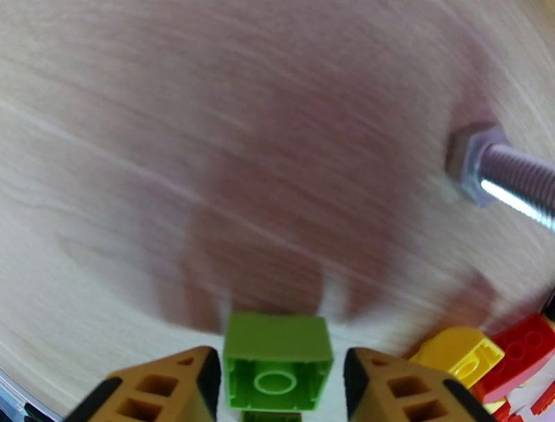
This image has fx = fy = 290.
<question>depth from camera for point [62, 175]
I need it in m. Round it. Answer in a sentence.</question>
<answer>From where the picture was taken, point [62, 175] is about 0.08 metres away.</answer>
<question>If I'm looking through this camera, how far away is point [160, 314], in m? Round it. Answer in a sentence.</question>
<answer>Along the camera's viewing axis, point [160, 314] is 0.10 metres out.</answer>
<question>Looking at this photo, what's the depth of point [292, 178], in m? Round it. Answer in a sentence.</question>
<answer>In camera coordinates, point [292, 178] has a depth of 0.08 metres.</answer>
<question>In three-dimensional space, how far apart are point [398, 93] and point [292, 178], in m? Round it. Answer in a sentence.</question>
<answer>The segment joining point [398, 93] and point [292, 178] has a length of 0.04 metres.</answer>
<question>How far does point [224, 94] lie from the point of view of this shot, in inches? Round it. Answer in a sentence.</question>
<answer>Seen from the camera, point [224, 94] lies at a depth of 3 inches.</answer>
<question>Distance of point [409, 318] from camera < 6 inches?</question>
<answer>Yes.</answer>
